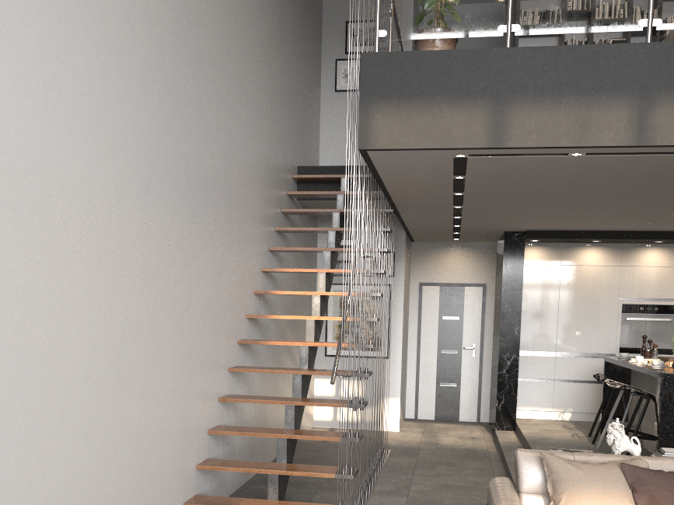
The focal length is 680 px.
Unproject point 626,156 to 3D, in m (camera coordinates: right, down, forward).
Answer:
(1.88, -0.61, 4.58)

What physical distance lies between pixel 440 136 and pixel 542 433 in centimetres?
453

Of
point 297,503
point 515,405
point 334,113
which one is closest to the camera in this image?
point 297,503

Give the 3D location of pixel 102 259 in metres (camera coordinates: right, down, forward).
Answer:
(-1.23, 0.04, 3.63)

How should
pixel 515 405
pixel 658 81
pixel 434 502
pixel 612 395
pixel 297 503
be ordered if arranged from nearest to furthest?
1. pixel 658 81
2. pixel 297 503
3. pixel 434 502
4. pixel 612 395
5. pixel 515 405

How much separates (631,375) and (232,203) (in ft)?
16.3

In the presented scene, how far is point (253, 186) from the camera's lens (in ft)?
20.9

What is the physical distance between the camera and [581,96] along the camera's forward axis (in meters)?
4.38

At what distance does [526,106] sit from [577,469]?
7.35 feet

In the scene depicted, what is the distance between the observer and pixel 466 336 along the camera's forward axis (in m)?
10.0

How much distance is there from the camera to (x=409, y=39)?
15.3ft

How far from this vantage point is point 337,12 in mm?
9516

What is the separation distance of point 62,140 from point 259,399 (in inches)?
105

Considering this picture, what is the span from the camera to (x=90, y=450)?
341cm

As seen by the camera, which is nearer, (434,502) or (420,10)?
(420,10)

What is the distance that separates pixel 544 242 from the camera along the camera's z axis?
8927mm

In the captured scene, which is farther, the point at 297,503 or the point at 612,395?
the point at 612,395

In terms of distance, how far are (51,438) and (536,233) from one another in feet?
22.0

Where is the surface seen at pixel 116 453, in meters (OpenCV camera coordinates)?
(-1.24, 1.11, 3.67)

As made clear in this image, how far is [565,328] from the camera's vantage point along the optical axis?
346 inches

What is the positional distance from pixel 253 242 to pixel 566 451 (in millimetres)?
3399

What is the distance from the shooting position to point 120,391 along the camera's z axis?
148 inches

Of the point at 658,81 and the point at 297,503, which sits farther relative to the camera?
the point at 297,503
